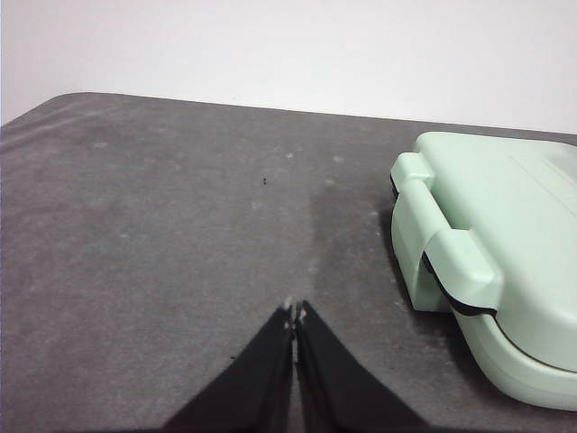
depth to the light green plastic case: 25.2 cm.
